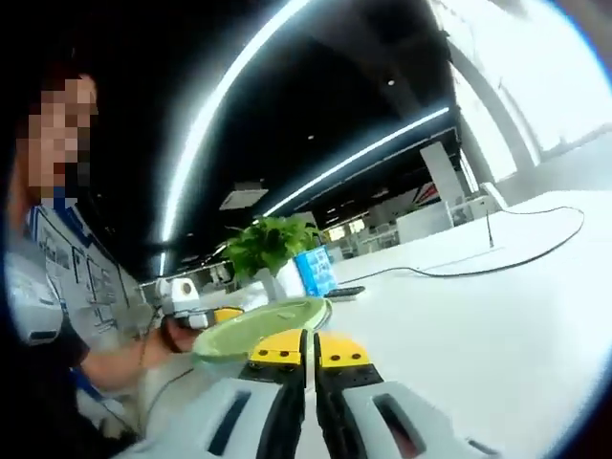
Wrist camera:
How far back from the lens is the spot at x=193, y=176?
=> Approximately 287.2 centimeters
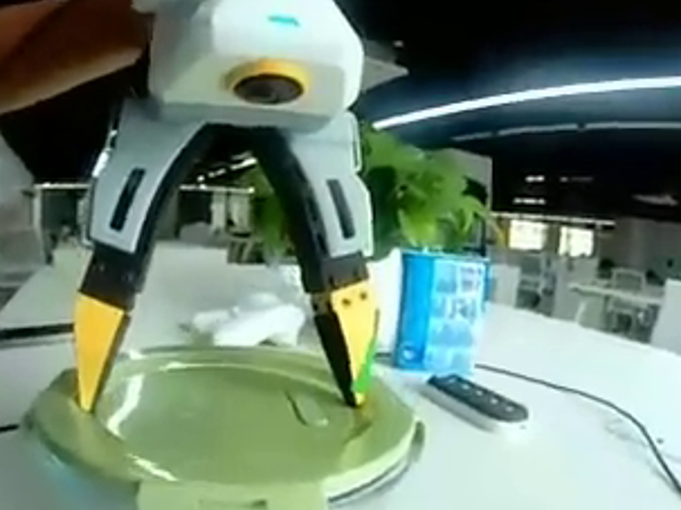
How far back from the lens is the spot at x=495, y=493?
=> Approximately 26.6 centimeters
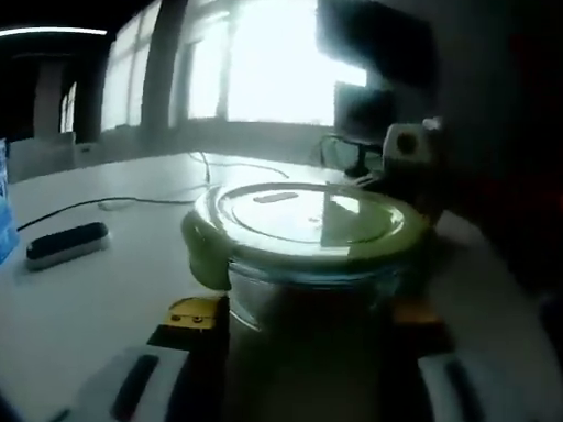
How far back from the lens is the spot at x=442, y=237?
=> Approximately 29.8 centimeters
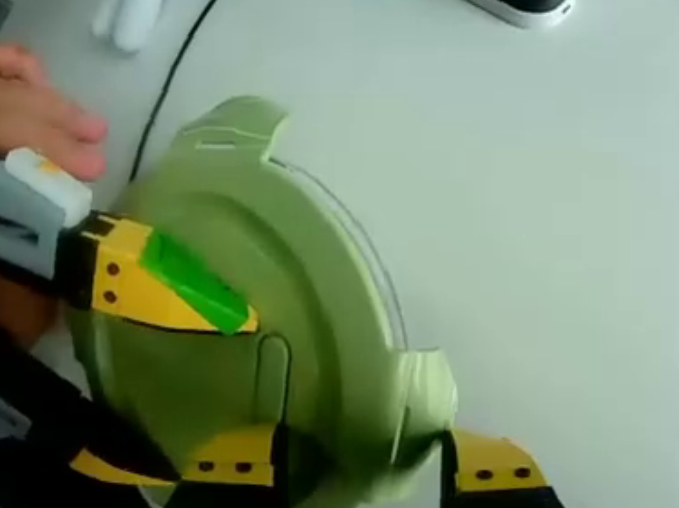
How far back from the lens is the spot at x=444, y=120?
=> Approximately 17.8 centimeters
